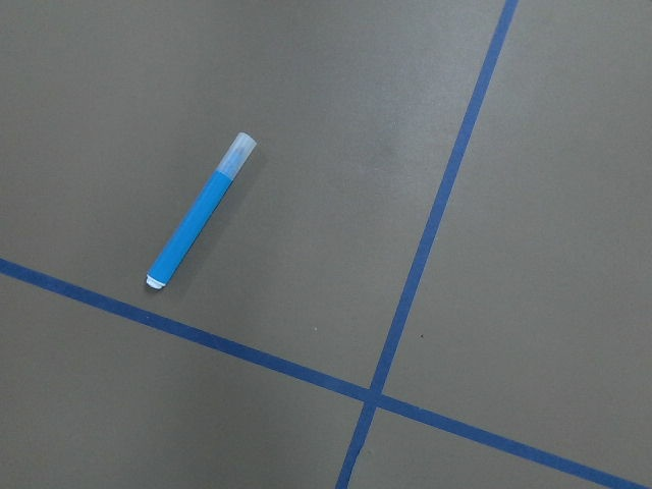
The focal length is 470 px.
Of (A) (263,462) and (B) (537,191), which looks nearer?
(A) (263,462)

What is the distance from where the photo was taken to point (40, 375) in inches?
13.40

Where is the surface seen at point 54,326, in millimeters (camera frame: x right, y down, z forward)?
(-199, 61, 344)

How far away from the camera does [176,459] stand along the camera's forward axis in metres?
0.343

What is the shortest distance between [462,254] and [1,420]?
0.364 meters

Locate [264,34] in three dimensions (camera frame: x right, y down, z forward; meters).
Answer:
(-0.050, -0.168, 0.379)

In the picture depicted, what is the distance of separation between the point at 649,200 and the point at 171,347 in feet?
1.331

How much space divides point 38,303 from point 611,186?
0.462m

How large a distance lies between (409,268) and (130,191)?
222 mm

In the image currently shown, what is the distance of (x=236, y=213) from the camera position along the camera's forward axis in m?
0.363

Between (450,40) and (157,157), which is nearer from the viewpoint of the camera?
(157,157)

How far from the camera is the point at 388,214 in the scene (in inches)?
14.72

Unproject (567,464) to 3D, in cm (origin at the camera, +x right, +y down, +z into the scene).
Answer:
(19.0, 17.4, 36.8)

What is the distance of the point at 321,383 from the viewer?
35.7 cm

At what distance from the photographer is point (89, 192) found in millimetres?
354

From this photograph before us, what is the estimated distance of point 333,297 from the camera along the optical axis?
1.193 ft

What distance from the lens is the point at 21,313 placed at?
34.3cm

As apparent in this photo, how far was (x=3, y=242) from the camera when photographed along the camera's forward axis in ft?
1.134

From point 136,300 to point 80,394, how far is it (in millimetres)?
78

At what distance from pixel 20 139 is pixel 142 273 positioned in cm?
13.7

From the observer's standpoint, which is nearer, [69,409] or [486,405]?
[69,409]

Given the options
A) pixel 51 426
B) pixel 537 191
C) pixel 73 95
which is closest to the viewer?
pixel 51 426

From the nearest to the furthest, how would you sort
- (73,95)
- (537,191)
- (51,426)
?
(51,426) < (73,95) < (537,191)
